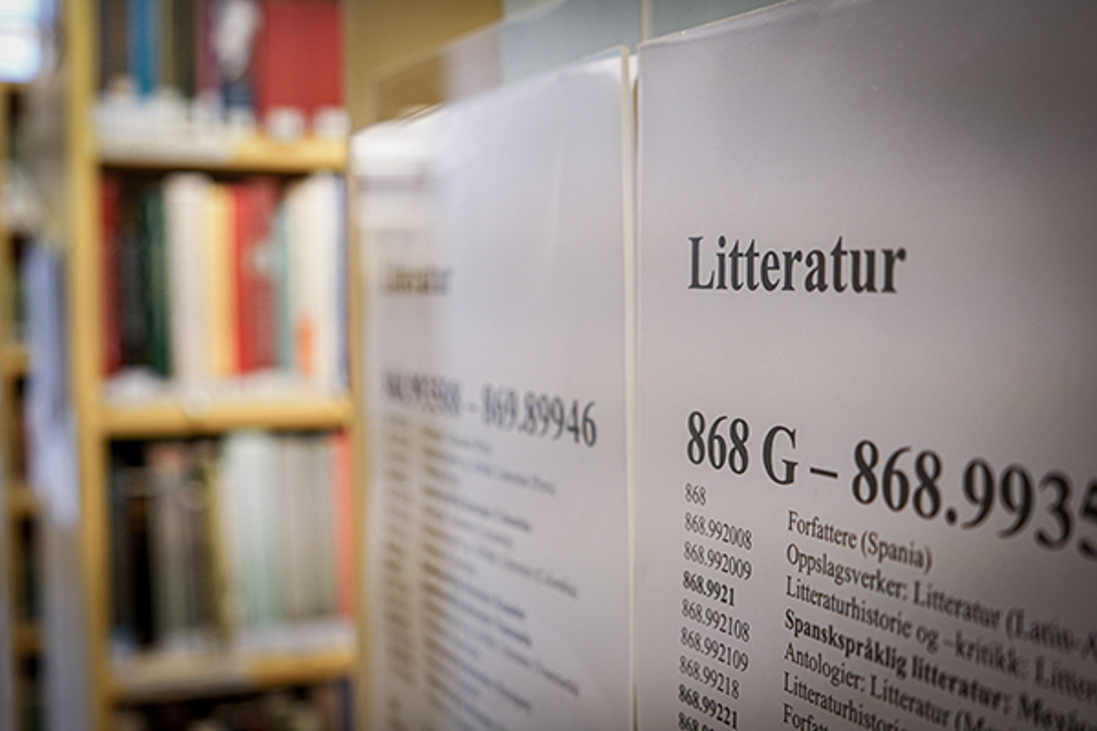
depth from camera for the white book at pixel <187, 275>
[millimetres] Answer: 1760 mm
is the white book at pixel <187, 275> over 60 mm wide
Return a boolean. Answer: false
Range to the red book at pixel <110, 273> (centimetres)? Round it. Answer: 172 cm
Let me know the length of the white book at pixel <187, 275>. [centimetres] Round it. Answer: 24 cm
